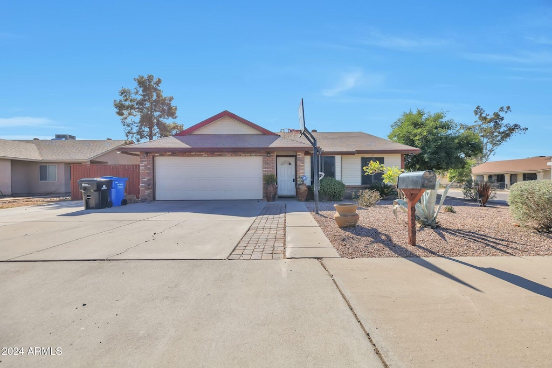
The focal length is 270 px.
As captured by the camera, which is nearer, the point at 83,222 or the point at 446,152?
the point at 83,222

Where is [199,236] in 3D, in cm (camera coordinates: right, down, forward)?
(-178, 123, 634)

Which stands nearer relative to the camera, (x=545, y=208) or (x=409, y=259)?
(x=409, y=259)

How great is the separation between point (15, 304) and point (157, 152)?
1144 centimetres

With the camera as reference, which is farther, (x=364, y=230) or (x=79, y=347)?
(x=364, y=230)

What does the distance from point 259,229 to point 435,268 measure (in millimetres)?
4174

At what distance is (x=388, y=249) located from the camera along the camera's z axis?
5230 mm

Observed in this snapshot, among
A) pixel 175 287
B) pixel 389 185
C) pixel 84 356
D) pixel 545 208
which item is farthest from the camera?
pixel 389 185

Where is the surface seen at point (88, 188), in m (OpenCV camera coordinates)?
(-7.95, 0.18, 11.55)

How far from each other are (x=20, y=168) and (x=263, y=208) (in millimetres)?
21386

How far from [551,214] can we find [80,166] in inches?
784

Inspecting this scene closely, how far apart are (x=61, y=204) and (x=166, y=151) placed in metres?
6.03

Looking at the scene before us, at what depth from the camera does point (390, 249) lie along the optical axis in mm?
5262

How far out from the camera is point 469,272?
4051 mm

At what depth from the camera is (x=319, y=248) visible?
17.2 feet

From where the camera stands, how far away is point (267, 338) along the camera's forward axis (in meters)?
2.55

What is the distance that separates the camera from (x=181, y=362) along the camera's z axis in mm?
2232

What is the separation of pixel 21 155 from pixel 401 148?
2584cm

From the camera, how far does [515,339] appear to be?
2.49m

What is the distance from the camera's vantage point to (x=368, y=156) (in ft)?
53.7

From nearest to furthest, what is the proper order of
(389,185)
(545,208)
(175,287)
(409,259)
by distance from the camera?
(175,287)
(409,259)
(545,208)
(389,185)

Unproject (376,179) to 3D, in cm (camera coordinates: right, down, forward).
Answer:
(606, -29, 1642)

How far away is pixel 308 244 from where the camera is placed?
5539 millimetres
